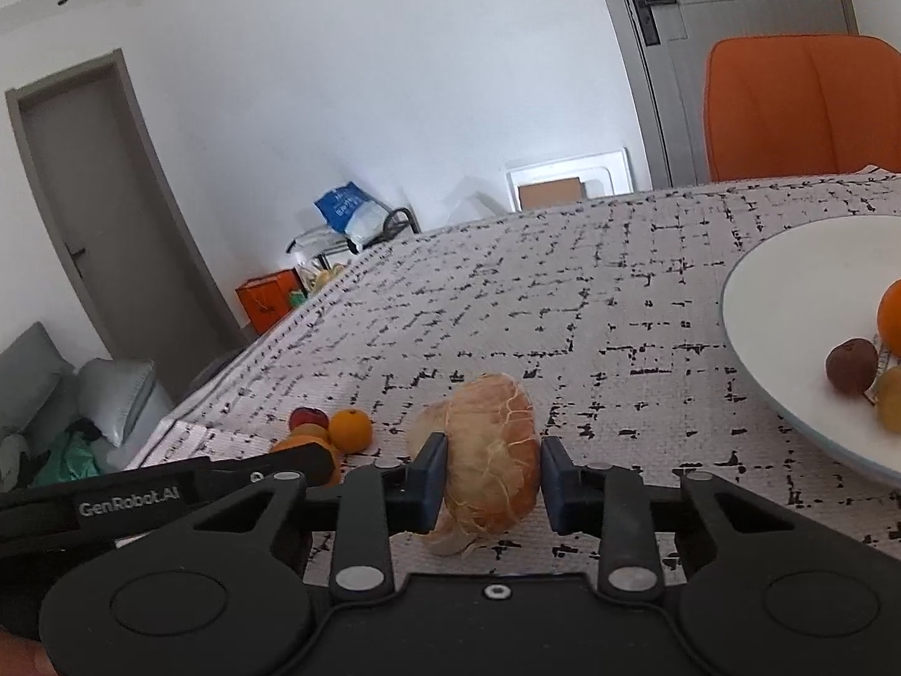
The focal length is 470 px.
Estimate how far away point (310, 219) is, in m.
2.148
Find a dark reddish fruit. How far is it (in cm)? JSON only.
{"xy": [852, 364], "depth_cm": 15.2}
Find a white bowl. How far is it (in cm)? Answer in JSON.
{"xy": [807, 291], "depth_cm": 20.7}
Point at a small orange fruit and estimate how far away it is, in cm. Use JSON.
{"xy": [351, 429], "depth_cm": 23.7}
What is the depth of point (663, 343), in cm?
23.8
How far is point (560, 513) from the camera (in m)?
0.095
